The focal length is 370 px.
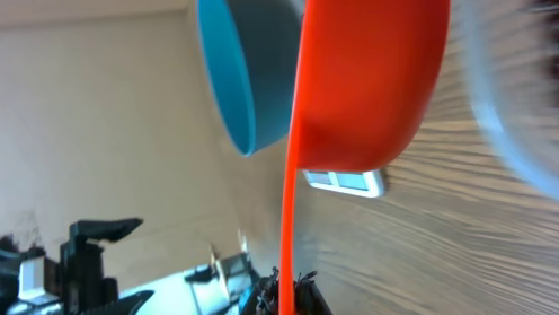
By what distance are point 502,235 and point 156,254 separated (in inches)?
40.95

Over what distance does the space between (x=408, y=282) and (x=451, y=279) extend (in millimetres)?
65

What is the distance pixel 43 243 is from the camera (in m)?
0.964

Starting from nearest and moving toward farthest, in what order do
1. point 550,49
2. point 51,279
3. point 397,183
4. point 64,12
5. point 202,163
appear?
point 550,49 < point 397,183 < point 51,279 < point 64,12 < point 202,163

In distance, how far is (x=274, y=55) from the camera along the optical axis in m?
0.292

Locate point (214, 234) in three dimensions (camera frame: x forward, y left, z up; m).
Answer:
(1.167, 0.204, -0.244)

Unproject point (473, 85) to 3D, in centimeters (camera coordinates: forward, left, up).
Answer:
(12.6, -6.9, 2.5)

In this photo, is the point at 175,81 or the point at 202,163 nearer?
the point at 175,81

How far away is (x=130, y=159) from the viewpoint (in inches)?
40.92

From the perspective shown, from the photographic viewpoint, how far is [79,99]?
0.967 metres

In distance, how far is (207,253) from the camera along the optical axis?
3.808 feet

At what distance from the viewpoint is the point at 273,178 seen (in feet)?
2.231

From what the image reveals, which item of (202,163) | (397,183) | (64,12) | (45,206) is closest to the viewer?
(397,183)

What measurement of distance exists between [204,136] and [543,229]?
1.007 metres

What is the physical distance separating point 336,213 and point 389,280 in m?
0.109

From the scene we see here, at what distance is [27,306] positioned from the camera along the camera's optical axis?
472mm

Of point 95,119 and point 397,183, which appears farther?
point 95,119

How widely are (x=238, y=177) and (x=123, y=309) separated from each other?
583 millimetres

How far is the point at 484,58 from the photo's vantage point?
121 mm

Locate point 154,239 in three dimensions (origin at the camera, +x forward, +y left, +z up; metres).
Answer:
(1.093, 0.367, -0.244)

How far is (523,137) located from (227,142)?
0.938 m

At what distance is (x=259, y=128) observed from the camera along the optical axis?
308 mm

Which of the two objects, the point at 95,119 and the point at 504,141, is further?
the point at 95,119
